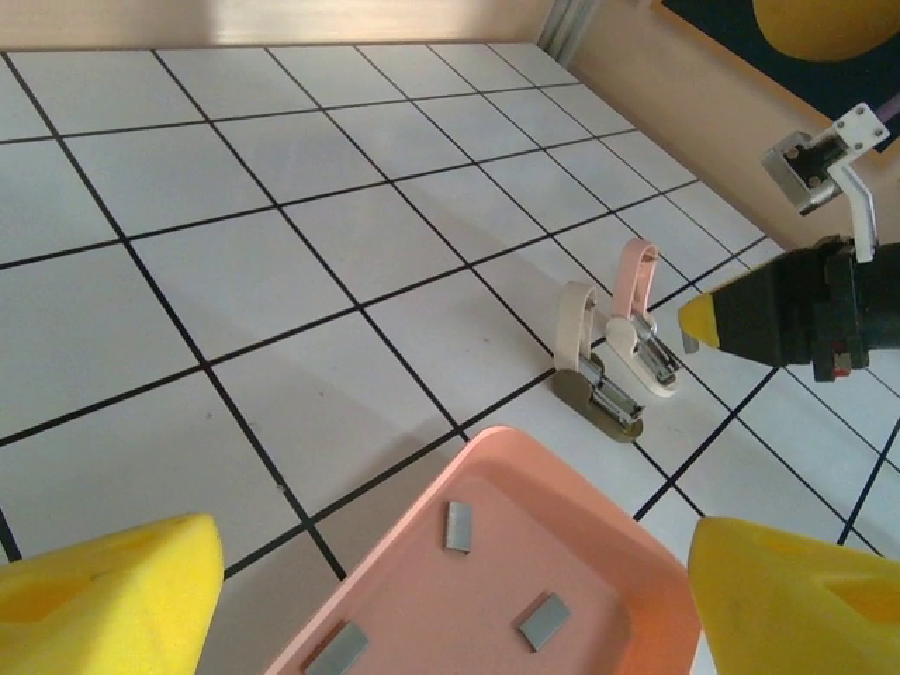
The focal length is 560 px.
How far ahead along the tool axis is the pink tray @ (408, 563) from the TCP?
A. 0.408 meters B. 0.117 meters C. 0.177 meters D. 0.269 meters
B.
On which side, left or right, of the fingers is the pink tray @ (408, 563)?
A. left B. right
A.
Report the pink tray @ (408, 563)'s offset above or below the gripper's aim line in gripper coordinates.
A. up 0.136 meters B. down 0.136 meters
B.
